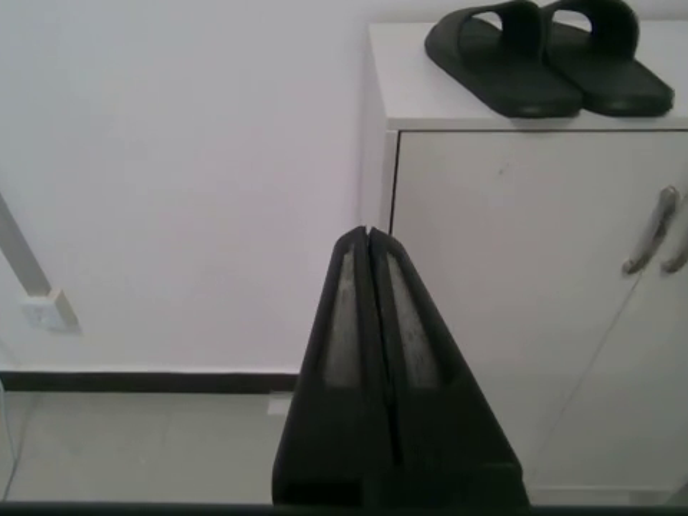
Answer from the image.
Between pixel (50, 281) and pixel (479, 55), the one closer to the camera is pixel (479, 55).
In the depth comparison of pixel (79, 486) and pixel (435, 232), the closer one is pixel (435, 232).
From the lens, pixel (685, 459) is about 637 millimetres away.
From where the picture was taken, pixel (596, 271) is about 406 millimetres away.
